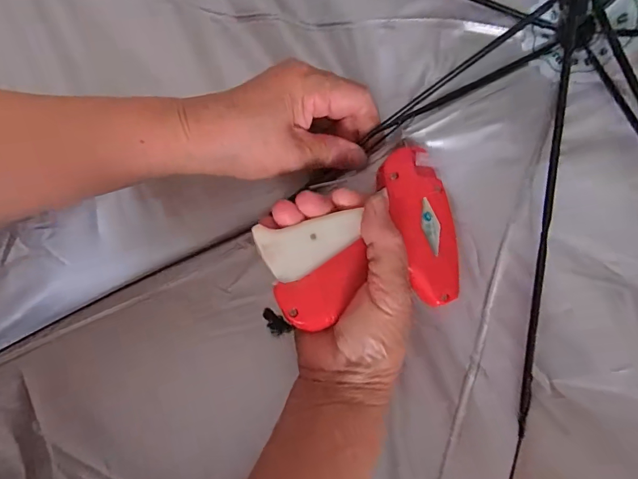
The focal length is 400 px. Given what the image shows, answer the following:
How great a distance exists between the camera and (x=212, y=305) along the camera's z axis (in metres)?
0.311

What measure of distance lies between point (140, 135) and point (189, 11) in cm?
16.9

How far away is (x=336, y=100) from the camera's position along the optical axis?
9.85 inches

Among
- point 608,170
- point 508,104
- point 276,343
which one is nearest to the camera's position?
point 608,170

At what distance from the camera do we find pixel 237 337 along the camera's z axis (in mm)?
297

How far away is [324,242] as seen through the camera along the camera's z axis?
24.3 centimetres

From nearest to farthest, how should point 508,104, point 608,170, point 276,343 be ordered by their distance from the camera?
point 608,170 < point 508,104 < point 276,343

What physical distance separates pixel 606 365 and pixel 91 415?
0.317 meters

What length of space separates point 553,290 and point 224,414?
0.222 m

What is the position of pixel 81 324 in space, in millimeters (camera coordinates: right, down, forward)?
(-178, 64, 303)

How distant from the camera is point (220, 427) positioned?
269 millimetres

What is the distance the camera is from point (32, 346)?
29.3 centimetres

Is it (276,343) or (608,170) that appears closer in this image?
(608,170)

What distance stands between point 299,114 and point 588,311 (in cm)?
20.3

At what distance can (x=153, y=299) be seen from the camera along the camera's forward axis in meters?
0.316

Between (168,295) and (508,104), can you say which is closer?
(508,104)

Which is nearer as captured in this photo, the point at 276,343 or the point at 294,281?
the point at 294,281

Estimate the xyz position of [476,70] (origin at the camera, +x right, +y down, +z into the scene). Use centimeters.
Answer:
(10.5, -11.2, 26.8)

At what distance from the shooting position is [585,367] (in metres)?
0.225

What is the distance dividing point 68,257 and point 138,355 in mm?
90

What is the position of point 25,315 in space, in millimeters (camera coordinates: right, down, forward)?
(-214, 56, 294)

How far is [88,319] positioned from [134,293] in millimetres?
37

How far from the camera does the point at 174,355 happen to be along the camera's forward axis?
294mm
